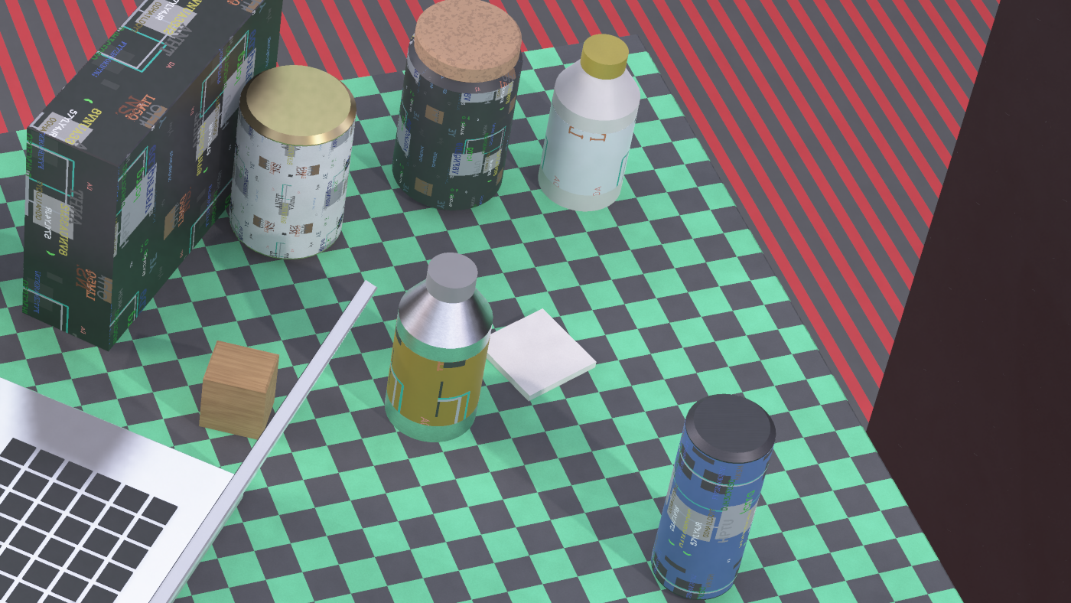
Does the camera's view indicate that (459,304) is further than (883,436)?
No

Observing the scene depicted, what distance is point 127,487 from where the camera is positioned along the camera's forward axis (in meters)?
1.902

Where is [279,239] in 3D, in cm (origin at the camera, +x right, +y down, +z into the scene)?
(-16.5, -4.0, 205.1)

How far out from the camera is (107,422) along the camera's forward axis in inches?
76.26

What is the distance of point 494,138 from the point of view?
6.821 ft

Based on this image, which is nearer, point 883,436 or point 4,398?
point 4,398

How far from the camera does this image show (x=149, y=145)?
1912 mm

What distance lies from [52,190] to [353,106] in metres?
0.210

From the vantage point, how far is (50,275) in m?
1.970

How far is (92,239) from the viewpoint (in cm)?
193.0

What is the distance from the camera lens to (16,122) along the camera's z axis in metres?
3.480

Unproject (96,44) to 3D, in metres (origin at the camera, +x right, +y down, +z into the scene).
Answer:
(-0.493, -0.289, 3.585)

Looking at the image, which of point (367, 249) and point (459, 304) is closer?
point (459, 304)

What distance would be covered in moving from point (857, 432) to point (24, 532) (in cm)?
53.2

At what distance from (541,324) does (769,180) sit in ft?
5.099

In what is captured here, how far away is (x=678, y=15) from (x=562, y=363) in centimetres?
176.9

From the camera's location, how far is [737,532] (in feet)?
6.148
